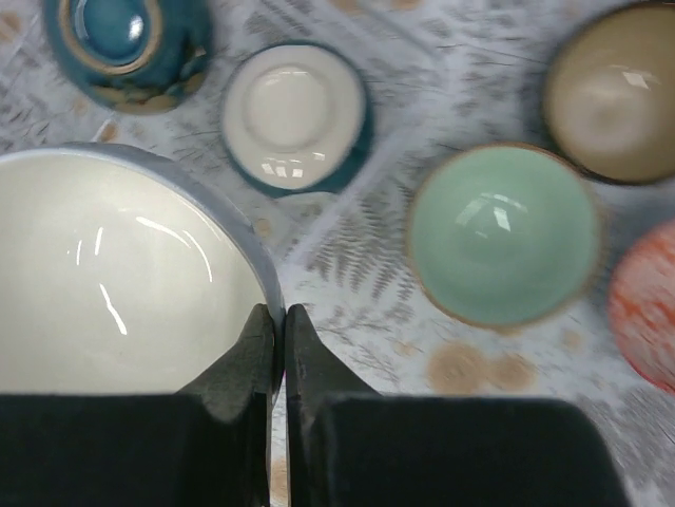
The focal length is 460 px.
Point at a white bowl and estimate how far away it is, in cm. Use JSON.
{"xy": [83, 289], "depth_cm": 18.2}
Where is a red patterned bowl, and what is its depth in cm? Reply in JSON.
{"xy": [668, 282], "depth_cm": 32.3}
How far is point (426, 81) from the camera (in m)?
0.35
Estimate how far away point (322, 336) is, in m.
0.38
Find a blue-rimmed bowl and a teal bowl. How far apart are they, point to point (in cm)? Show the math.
Blue-rimmed bowl: at (131, 44), depth ≈ 28.6 cm
Teal bowl: at (503, 235), depth ≈ 33.7 cm
Difference across the image ≈ 28.4 cm
Depth difference = 33.7 − 28.6 = 5.1 cm
Total distance = √(difference across the image² + depth difference²) = √(28.4² + 5.1²) = 28.9 cm
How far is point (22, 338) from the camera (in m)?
0.17
